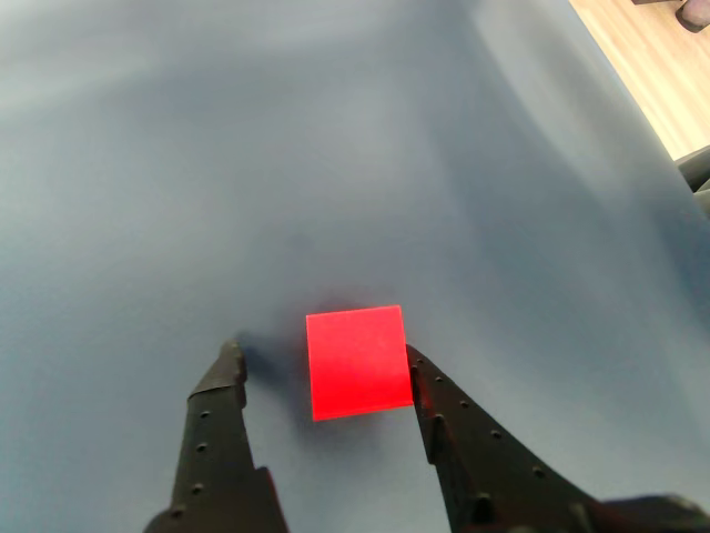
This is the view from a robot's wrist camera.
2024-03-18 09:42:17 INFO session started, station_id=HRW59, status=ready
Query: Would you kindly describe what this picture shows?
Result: Two black gripper fingers are on either side of a red block on a smooth blue-grey surface, with a patch of light wood-look surface in the top right corner.
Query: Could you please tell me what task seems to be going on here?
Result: Grasping a red block
Query: Next, the distance between the spot at pixel (477,50) and the dark grey mat at (279,167). (in millimetres) Number only.
Result: 150
Query: Does the spot at pixel (477,50) or the spot at pixel (260,137) sit farther from the camera?
Result: spot at pixel (477,50)
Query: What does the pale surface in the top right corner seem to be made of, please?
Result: It seems to be made of light-coloured wood.
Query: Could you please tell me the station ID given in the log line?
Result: The station ID is HRW59.
